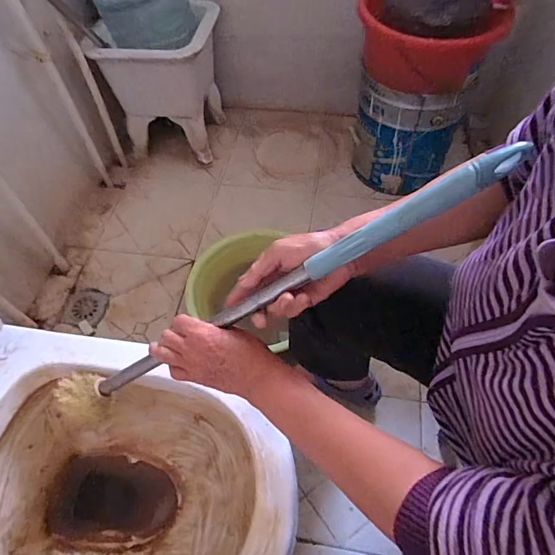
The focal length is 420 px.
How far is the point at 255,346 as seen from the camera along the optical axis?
440mm

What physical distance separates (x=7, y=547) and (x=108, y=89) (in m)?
1.040

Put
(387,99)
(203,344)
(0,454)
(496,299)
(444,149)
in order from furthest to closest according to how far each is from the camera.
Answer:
(444,149), (387,99), (0,454), (203,344), (496,299)

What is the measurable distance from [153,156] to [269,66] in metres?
0.467

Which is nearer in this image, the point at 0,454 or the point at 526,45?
the point at 0,454

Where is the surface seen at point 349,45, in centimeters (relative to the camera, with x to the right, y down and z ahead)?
(22.6, -73.4, 133.2)

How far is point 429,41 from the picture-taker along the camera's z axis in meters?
0.874

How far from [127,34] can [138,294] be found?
0.670 m

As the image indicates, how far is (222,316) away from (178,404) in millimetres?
268

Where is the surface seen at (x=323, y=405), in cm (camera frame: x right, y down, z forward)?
(4.3, 12.0, 39.4)

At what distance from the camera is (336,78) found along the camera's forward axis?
4.603 ft

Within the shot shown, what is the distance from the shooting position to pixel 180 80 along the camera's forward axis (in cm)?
117.6

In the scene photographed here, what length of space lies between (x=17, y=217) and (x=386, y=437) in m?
0.986

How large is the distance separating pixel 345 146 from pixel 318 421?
1082mm

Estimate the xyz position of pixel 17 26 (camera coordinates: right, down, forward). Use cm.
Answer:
(-55.1, -53.3, 89.4)

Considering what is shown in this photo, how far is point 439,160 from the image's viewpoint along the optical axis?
1.105m

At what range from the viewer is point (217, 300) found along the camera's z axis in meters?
0.958

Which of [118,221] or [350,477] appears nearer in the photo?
[350,477]

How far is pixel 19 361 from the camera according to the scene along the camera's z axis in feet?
1.850

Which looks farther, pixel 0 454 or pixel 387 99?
pixel 387 99

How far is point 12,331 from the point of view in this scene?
592mm

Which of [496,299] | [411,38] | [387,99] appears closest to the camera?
[496,299]

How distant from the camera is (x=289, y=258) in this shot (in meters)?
0.427
